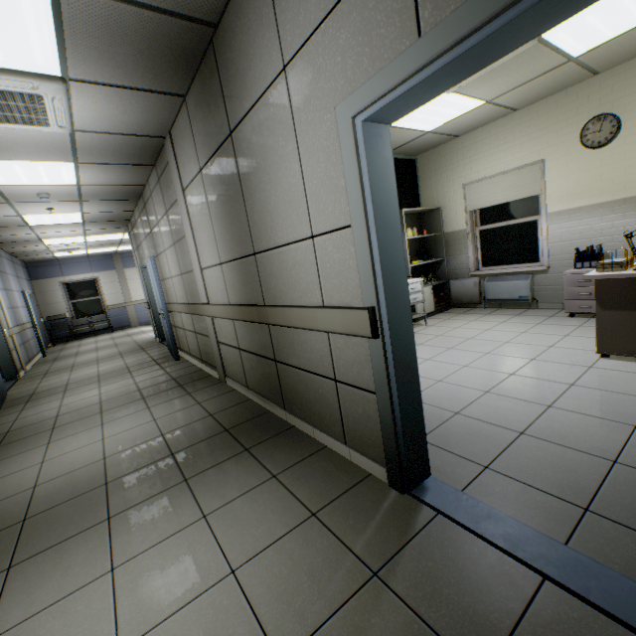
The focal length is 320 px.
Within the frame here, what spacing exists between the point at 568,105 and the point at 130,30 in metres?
5.66

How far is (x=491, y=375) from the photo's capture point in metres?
3.31

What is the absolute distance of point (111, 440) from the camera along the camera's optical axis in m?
3.29

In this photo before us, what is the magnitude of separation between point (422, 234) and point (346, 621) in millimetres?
6736

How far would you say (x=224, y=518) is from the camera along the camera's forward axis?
6.43 ft

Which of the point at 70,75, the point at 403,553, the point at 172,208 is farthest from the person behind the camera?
the point at 172,208

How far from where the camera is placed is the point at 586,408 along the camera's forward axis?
8.02ft

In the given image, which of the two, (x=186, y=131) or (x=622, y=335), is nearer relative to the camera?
(x=622, y=335)

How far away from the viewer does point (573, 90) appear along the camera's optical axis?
15.0ft

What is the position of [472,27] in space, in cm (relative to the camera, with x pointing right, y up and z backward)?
(51, 96, -105)

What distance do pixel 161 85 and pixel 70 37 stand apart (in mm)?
796

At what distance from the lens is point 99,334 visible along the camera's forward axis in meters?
13.6

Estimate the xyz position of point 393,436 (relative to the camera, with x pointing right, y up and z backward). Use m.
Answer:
(0.44, -0.69, -1.85)

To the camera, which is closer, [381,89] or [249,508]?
[381,89]

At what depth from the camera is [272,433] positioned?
9.44ft

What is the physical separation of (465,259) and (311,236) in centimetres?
537

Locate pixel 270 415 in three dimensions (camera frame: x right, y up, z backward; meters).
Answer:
(-0.48, -1.00, -3.24)

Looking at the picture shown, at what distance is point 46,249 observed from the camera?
1027cm

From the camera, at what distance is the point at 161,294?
600 cm

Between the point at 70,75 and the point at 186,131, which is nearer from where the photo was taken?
the point at 70,75

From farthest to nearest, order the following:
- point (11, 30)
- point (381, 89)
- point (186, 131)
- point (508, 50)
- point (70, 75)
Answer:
point (186, 131)
point (70, 75)
point (11, 30)
point (381, 89)
point (508, 50)

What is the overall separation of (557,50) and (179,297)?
617 centimetres

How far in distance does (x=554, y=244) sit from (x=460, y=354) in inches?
113
